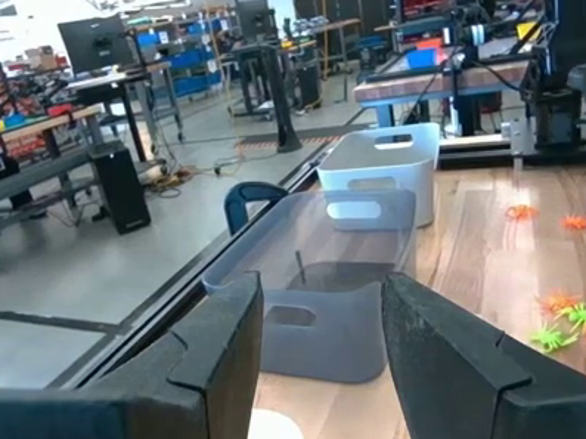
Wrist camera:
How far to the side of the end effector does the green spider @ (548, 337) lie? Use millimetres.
Right by 184 mm.
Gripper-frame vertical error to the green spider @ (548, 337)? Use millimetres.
Down by 150 mm.
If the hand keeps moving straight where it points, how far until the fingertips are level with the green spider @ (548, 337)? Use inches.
8.0 in.
